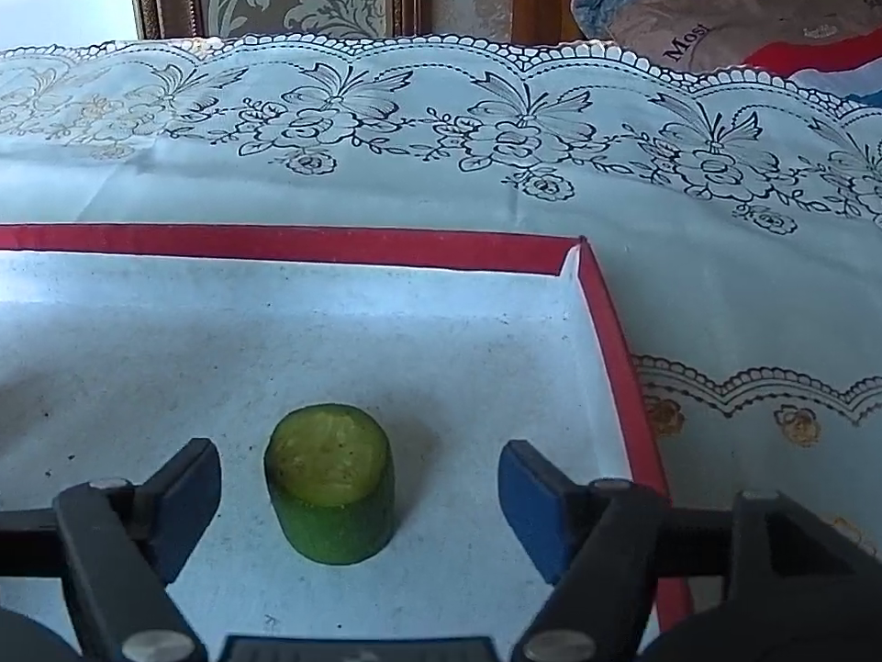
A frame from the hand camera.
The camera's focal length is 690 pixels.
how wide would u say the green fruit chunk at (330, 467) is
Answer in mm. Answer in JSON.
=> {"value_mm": 30}
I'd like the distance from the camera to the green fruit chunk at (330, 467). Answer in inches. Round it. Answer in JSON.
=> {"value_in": 6}
